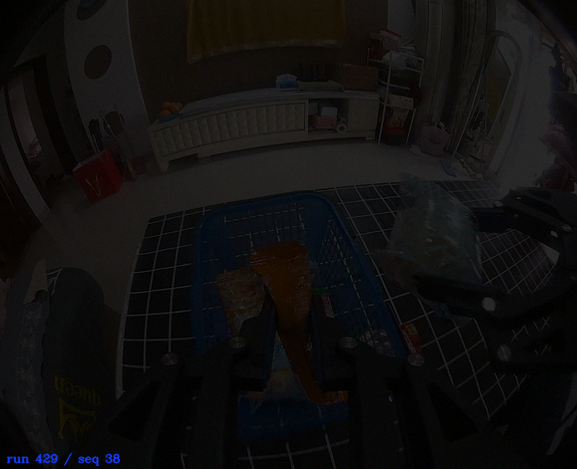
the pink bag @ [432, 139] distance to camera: 1.39 m
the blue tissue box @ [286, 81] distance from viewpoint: 1.19 m
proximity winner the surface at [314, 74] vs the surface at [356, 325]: the surface at [356, 325]
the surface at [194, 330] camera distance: 0.17 m
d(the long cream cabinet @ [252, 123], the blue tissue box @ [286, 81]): 0.38 m
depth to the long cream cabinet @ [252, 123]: 1.30 m
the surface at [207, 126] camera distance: 1.23 m
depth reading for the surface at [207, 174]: 1.31 m
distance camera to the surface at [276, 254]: 0.12 m
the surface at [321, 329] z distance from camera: 0.09 m
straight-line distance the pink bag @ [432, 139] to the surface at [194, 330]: 1.95 m
